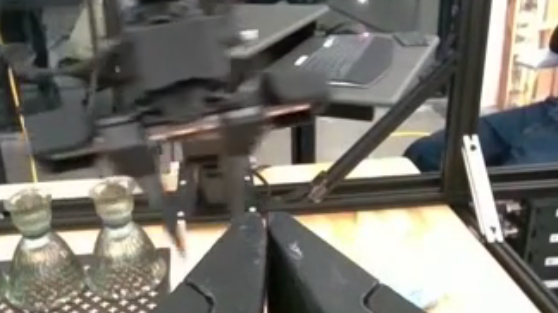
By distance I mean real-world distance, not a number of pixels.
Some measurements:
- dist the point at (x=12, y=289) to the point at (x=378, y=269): 447mm
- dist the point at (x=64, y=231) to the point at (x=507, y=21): 2753mm
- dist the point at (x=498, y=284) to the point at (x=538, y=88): 2589mm
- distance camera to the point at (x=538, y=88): 3019mm
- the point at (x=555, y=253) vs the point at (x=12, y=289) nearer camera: The point at (x=12, y=289)
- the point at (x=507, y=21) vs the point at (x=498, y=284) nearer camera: The point at (x=498, y=284)
